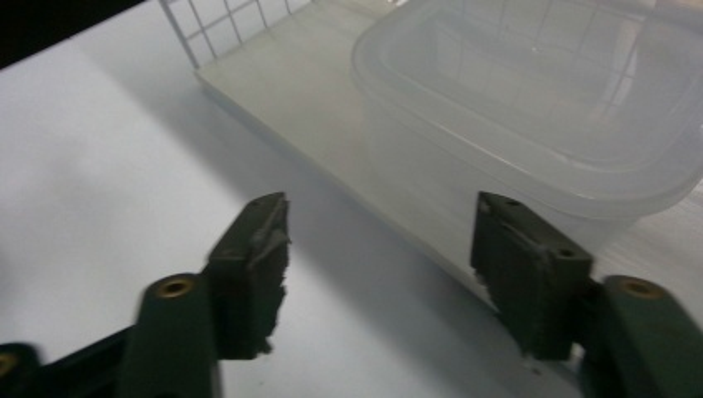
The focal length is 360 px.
Looking at the spot at pixel (x=282, y=352) and the spot at pixel (x=121, y=274), the one further back is the spot at pixel (x=121, y=274).
The camera is separated from the spot at pixel (x=418, y=241) by 6.7 inches.
The distance from the camera to the spot at pixel (x=383, y=239) minus the distance to the spot at pixel (x=438, y=368) comes out to 1.4 inches.
In camera coordinates, the spot at pixel (x=395, y=297) has a depth of 6.7 inches.
The spot at pixel (x=141, y=121) is at a depth of 10.2 inches.
